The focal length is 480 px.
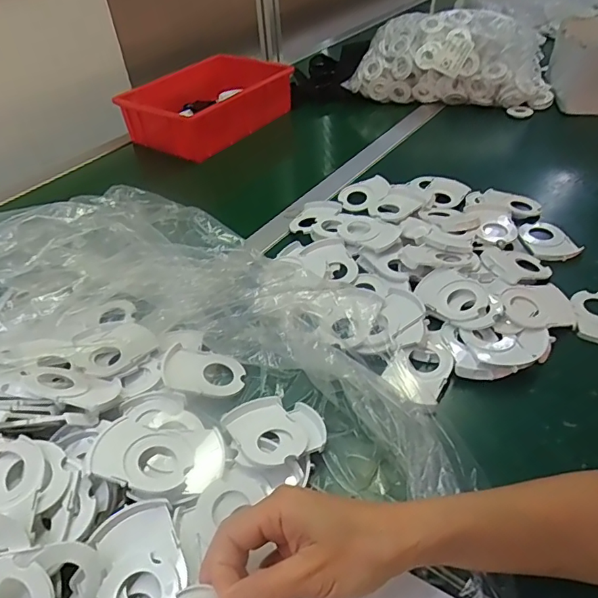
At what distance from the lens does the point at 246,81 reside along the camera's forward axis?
37.91 inches

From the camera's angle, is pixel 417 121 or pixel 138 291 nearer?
pixel 138 291

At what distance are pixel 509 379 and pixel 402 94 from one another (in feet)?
2.168

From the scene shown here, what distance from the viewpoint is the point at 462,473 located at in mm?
375

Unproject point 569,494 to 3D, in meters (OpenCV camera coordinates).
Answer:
(0.173, 0.125, 0.309)

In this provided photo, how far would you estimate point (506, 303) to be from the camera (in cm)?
50.3

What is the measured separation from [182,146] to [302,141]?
29.1 cm

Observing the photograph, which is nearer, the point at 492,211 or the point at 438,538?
the point at 438,538

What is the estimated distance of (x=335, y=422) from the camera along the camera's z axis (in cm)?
43.2

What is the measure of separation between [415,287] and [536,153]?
51.8cm

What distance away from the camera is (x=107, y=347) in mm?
473

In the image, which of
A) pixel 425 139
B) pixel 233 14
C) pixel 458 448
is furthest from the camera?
pixel 233 14

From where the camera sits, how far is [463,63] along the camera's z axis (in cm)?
84.9

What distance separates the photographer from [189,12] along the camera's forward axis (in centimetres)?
151.6

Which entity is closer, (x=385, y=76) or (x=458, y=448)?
(x=458, y=448)

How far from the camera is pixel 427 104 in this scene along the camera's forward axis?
909 mm

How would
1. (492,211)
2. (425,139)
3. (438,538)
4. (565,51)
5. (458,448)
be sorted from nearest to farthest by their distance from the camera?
1. (438,538)
2. (458,448)
3. (492,211)
4. (565,51)
5. (425,139)

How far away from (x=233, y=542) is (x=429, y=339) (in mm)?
276

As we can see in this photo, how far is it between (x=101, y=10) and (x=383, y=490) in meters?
1.179

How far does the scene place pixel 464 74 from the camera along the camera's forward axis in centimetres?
85.2

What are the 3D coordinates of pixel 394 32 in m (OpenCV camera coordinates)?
(0.177, -0.495, 0.898)

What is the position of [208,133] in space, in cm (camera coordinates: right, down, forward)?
(-15.1, -27.7, 81.3)

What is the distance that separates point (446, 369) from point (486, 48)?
0.670m
